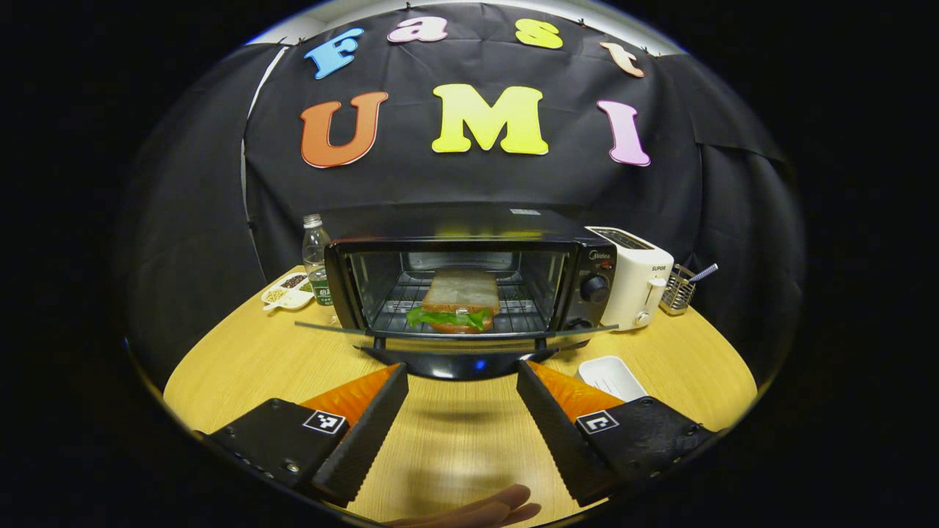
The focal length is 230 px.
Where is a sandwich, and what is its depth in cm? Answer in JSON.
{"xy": [458, 309], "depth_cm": 29.0}
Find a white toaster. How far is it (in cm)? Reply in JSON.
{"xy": [643, 261], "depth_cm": 27.9}
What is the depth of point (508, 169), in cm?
61.3
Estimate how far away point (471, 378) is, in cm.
27.6
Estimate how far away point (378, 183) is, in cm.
62.1
